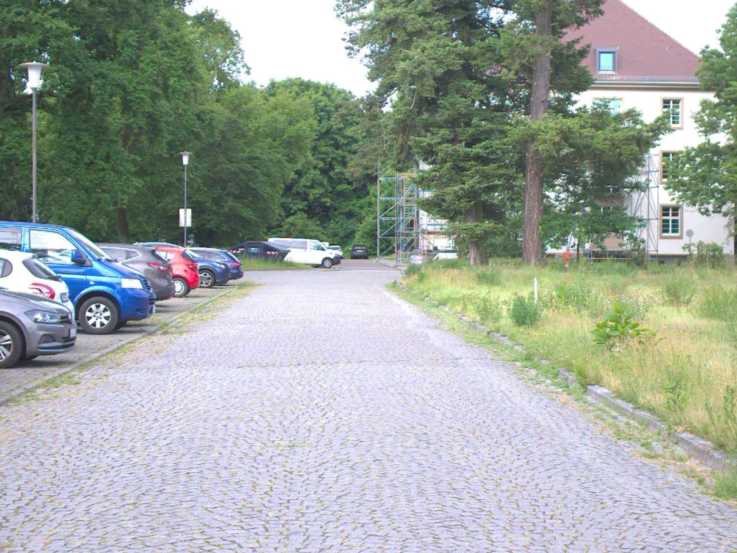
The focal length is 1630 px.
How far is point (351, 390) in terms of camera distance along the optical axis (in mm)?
16704

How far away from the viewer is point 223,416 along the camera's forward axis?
47.0 ft

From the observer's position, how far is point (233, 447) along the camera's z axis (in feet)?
39.4

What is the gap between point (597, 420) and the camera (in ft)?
48.4

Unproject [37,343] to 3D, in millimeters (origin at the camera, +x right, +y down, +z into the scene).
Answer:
(-4204, 848, 20691)

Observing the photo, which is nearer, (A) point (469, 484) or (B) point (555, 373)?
(A) point (469, 484)

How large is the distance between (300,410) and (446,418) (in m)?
1.45

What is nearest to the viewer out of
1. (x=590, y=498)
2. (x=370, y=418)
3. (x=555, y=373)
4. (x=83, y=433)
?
(x=590, y=498)

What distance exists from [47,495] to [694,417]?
6.05m

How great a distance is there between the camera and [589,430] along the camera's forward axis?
13678 mm

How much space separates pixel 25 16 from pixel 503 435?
63975 mm

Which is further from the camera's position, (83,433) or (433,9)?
(433,9)

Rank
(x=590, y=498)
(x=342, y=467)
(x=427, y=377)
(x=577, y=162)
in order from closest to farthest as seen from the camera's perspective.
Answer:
1. (x=590, y=498)
2. (x=342, y=467)
3. (x=427, y=377)
4. (x=577, y=162)

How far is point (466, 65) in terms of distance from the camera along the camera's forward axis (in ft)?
225

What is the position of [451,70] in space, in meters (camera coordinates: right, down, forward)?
(3.46, -8.51, 67.78)

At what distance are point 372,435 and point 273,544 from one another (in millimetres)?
4581

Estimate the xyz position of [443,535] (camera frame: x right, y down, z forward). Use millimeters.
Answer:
(389, 1345, 8496)

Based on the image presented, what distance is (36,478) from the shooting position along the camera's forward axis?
10.6 meters

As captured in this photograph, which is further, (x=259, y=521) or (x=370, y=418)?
(x=370, y=418)

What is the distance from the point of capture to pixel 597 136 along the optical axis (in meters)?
64.0

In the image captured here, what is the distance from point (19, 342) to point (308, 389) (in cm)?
532

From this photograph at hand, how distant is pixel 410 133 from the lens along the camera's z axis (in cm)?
7031

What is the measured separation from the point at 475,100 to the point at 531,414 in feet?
180
